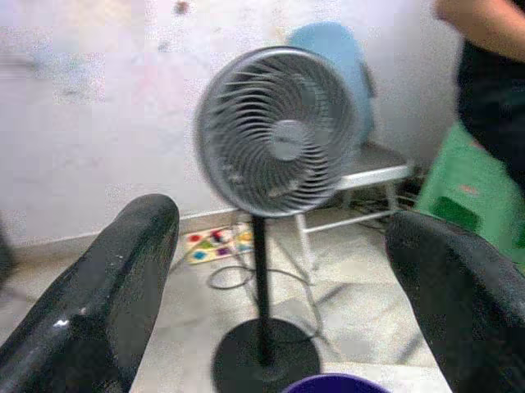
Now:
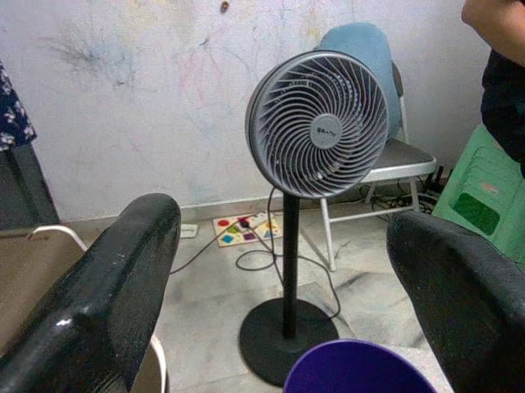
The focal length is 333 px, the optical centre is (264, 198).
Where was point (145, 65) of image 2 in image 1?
[98, 72]
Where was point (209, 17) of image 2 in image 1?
[167, 18]
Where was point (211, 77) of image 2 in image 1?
[172, 83]
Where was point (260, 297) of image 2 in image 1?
[235, 319]
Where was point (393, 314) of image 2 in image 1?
[377, 329]
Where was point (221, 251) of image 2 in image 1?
[193, 270]
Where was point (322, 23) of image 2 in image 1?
[287, 23]
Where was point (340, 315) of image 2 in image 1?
[321, 333]
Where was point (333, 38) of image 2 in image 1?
[297, 39]
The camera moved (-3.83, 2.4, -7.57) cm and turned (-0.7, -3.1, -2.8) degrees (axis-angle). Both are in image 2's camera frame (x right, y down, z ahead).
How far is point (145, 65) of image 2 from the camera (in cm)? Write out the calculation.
Match in image 1: (98, 72)
Lens distortion: small
Corrected for the turn = (98, 72) rotated by (0.7, 3.1, 2.8) degrees = (125, 63)
Shift in x = 125 - 145 = -20 px
Pixels from centre = 125 - 264 = -139 px
Depth = (focal length × move right - pixels from centre × move ahead) / shift = (333 × (-3.83) - (-139) × (-7.57)) / (-20) = (-1275.39 - 1052.23) / (-20) = -2327.62 / (-20) = 116.4 cm
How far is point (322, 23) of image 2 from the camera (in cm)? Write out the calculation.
Match in image 1: (287, 23)
Lens distortion: small
Corrected for the turn = (287, 23) rotated by (0.7, 3.1, 2.8) degrees = (314, 19)
Shift in x = 314 - 322 = -8 px, too small to triangulate
Estimated depth ≈ 121.9 cm
